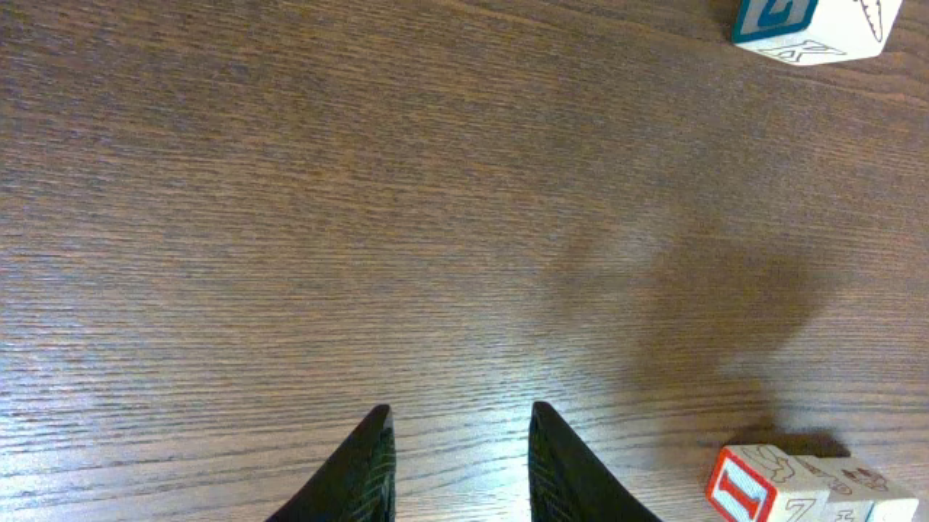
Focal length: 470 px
- fingers to the cube near 799,31 forward along the approach axis (centimeters): 8
- the pale block near 862,485 ahead of fingertips along the gripper's pointing direction (centimeters): 8
- shift to point the jaws at the cube near 799,31 (centimeters): right 10 and up 7
- alignment offset from the gripper axis to the pale block near 862,485 (centimeters): right 19 and down 12
